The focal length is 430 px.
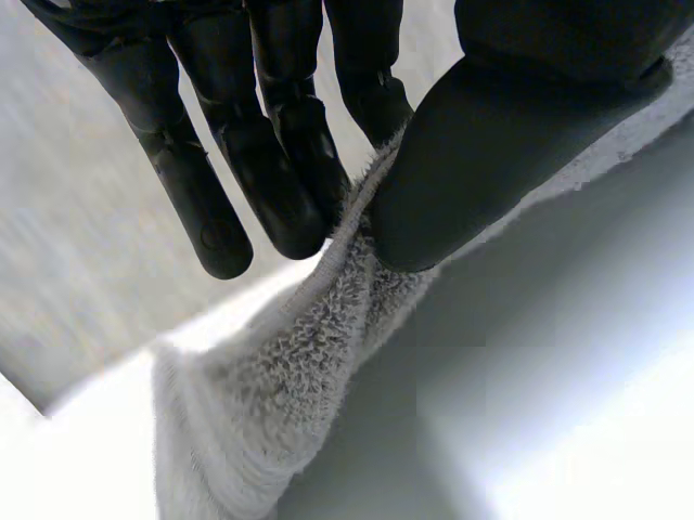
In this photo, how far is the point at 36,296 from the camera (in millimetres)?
532

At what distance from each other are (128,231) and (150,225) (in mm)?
27

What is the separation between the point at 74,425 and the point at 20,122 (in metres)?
0.366

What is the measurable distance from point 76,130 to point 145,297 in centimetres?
22.2

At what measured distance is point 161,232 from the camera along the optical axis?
1.830 ft

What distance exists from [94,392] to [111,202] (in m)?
0.262

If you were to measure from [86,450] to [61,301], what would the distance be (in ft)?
0.633

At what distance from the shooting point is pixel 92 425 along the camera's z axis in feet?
1.651

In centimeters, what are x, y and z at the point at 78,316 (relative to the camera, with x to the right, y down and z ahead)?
(-35.3, 7.0, 55.3)

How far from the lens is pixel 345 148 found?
1.991 ft

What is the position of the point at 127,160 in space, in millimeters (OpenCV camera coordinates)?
(-273, -128, 524)

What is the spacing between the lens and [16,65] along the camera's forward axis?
1.532 feet

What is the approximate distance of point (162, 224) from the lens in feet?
1.824

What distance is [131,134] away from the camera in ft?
1.703

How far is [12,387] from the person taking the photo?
0.530m

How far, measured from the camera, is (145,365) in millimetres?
584

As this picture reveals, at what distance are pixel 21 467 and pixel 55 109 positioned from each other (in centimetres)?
41.3

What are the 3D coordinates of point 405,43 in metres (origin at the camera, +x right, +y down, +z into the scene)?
(0.080, -0.307, 0.591)
